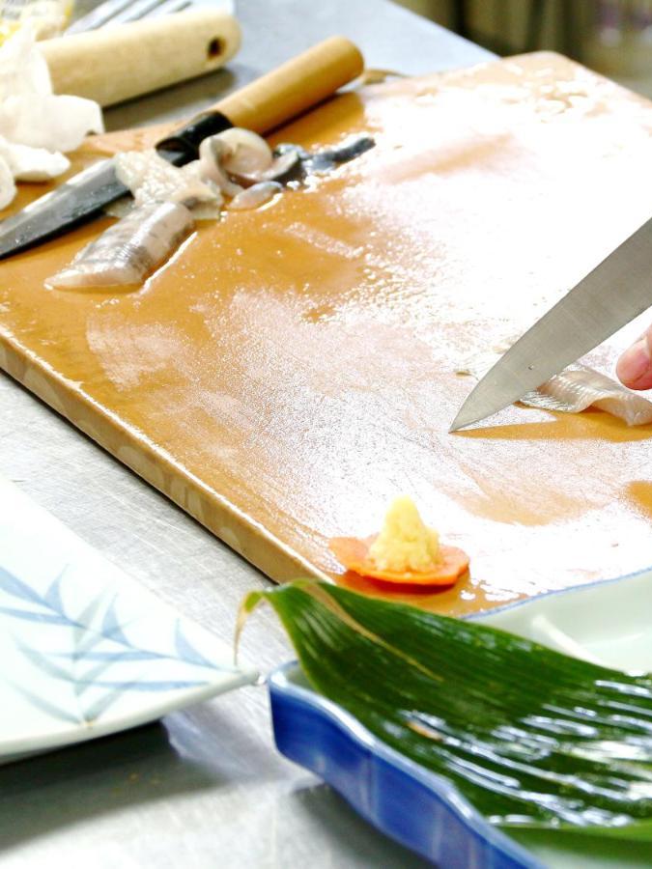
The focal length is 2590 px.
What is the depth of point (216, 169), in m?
1.089
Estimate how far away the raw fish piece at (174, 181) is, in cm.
107.0
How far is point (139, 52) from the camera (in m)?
1.240
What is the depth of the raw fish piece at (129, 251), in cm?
100.7
